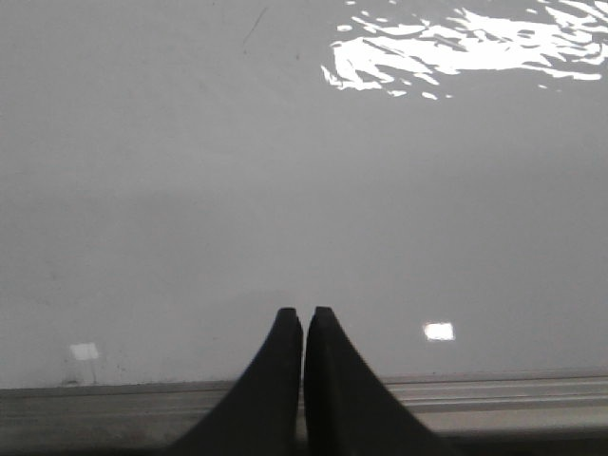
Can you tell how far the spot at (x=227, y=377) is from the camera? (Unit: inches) Roughly 6.0 inches
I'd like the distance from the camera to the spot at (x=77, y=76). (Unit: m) Roughly 0.171 meters
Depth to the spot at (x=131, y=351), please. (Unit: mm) Roughly 154 millimeters
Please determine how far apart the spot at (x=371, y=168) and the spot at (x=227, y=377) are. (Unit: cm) Roughly 8.7 centimeters
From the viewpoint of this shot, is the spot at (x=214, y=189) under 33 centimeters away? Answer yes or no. Yes
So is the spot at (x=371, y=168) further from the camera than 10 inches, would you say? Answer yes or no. No
